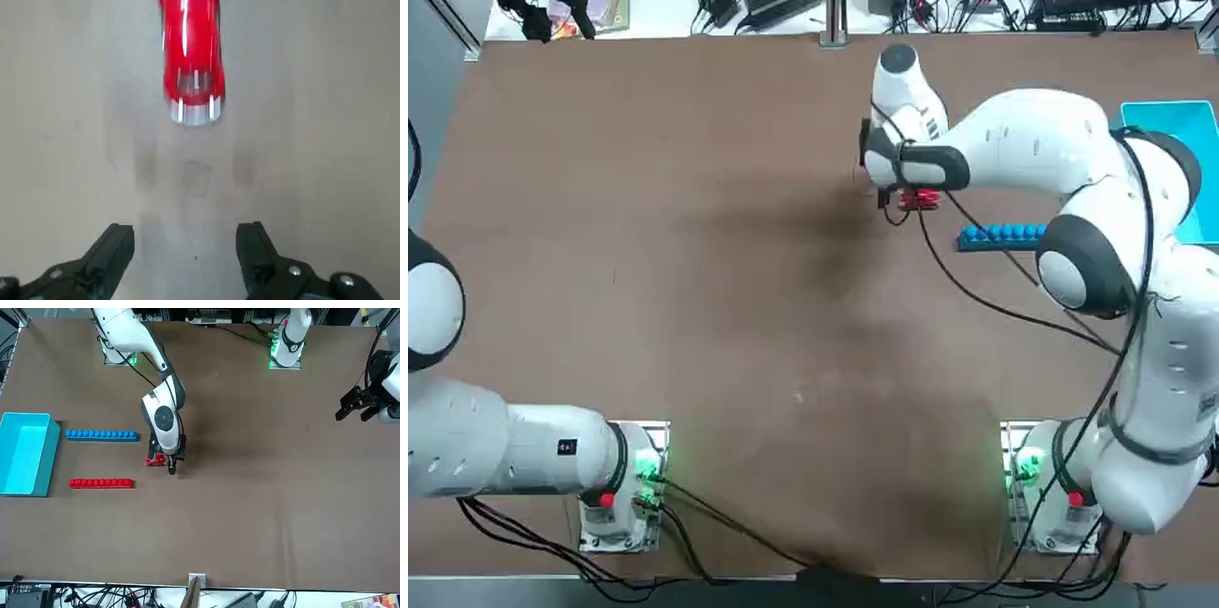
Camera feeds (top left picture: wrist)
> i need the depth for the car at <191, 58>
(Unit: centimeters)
Estimated at 16.7 centimeters.
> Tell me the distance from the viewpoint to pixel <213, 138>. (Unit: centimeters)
Estimated at 20.2 centimeters.
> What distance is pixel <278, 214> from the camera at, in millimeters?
Around 209 millimeters.
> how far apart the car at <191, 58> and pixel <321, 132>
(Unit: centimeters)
They're about 12.3 centimeters apart.
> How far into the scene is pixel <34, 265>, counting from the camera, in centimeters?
Approximately 21.1 centimeters.
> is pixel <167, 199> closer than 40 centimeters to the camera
yes
